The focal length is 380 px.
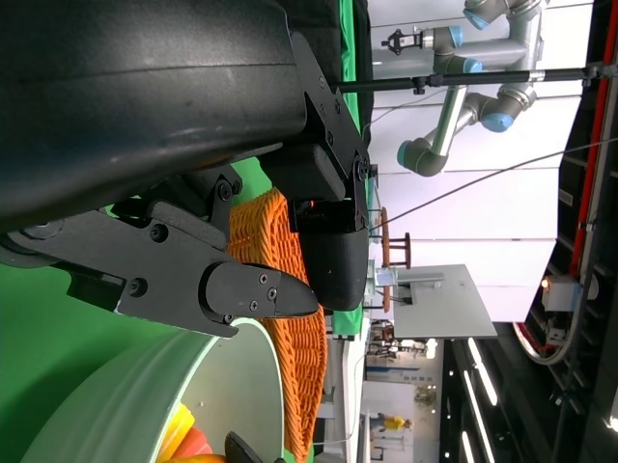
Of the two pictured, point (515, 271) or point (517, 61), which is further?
point (515, 271)

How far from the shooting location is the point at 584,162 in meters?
3.882

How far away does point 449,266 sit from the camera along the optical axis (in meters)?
1.750

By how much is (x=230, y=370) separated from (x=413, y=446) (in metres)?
6.714

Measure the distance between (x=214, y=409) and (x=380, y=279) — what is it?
83.3cm

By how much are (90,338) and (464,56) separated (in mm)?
1586

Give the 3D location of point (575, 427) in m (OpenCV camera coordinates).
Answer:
(3.190, 2.399, 4.573)

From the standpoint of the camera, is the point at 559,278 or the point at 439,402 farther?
the point at 439,402

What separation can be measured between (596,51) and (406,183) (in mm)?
3034

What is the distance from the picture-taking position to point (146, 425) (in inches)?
5.61

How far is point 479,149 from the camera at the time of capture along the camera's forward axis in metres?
1.974

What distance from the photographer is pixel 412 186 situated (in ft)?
7.020

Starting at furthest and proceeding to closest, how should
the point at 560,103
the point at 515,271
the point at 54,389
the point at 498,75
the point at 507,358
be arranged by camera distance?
1. the point at 507,358
2. the point at 515,271
3. the point at 560,103
4. the point at 498,75
5. the point at 54,389

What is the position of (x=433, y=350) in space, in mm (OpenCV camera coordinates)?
(1870, 1874, 5970)

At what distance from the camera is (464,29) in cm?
169.4

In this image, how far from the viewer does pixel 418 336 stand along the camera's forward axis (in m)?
1.375

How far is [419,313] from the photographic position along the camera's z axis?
4.866 ft

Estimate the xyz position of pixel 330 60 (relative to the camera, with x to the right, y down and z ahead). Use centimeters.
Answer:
(3.5, -39.2, 85.4)

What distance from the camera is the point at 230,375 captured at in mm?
297

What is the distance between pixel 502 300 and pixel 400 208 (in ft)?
3.309

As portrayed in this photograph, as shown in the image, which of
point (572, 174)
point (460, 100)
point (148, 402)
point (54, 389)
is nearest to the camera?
point (148, 402)

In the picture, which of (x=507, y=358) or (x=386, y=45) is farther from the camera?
(x=507, y=358)

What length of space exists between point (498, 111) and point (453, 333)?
3.104 ft
